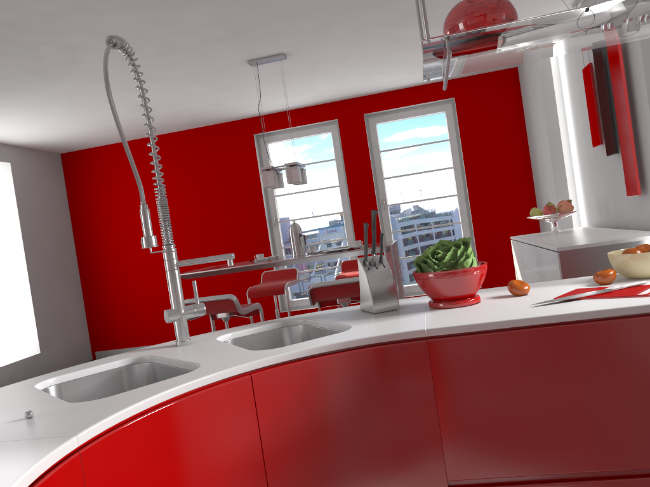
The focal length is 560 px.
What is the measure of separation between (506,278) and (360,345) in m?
5.03

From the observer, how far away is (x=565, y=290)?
67.4 inches

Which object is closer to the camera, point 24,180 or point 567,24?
point 567,24

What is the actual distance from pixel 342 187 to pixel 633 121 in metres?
3.40

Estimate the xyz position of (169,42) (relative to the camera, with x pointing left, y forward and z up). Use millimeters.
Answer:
(1062, 3852, 1379)

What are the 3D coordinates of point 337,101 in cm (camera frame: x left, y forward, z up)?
(-14, 635, 160)

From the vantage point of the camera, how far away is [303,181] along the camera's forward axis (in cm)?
456

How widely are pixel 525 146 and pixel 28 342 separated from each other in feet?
19.1

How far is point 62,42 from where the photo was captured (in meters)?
3.59

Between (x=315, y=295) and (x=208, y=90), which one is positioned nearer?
(x=315, y=295)

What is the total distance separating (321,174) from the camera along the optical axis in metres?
6.55

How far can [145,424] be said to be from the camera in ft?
3.70

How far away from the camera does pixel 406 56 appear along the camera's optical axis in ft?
16.4

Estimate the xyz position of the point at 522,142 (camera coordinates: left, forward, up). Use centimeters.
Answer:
(-211, 602, 108)

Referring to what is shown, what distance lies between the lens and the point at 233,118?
6447 mm

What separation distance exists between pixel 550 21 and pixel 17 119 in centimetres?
509

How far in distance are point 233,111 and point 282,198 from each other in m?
1.15

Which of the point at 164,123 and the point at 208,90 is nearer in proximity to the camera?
the point at 208,90

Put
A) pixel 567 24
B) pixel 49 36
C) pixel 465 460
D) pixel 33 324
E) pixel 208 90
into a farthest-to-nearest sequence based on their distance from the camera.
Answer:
pixel 33 324 → pixel 208 90 → pixel 49 36 → pixel 567 24 → pixel 465 460

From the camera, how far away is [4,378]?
18.4ft

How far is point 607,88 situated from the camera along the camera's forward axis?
3817 millimetres

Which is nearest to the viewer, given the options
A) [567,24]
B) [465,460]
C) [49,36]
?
[465,460]

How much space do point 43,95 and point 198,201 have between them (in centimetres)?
236
